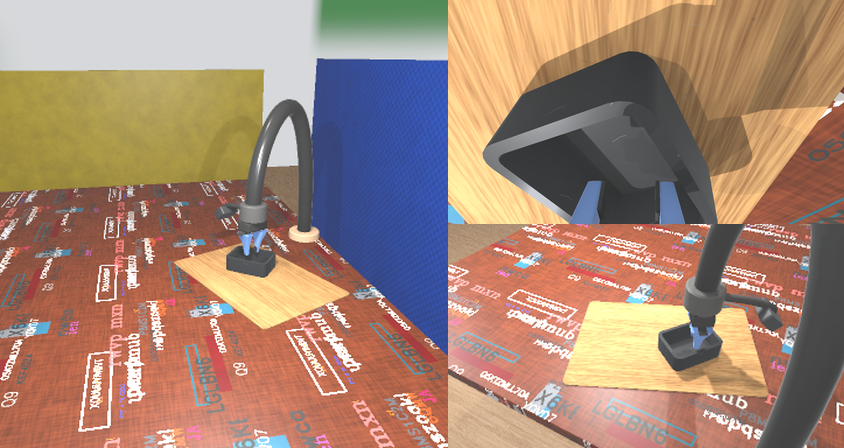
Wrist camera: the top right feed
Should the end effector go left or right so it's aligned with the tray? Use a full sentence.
To center on the tray, the arm must translate left.
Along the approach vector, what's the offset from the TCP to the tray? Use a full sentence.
In the gripper's forward direction, the gap from the tips to the tray measures 3.2 cm.
